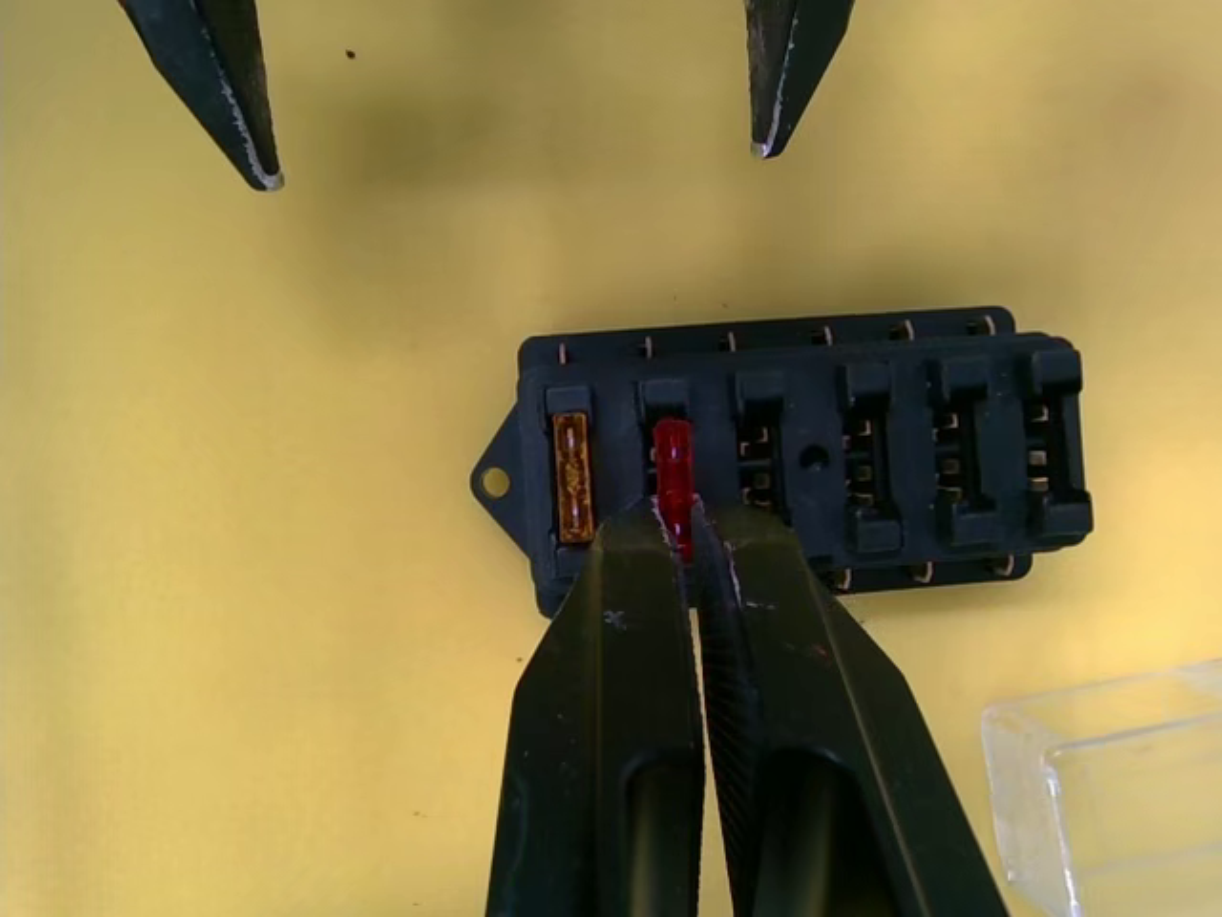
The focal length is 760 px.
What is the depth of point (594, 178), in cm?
14.5
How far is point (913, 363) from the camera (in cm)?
11.9
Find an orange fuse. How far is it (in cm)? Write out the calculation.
Pixel: (571, 474)
Opposite edges: (569, 414), (577, 543)
Size in the image = √((577 - 569)² + (543 - 414)²) = 129 px
True size ≈ 2.0 cm
Depth = focal length × true size / size in the image = 760 × 2.0 / 129 = 11.8 cm
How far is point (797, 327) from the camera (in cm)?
13.4
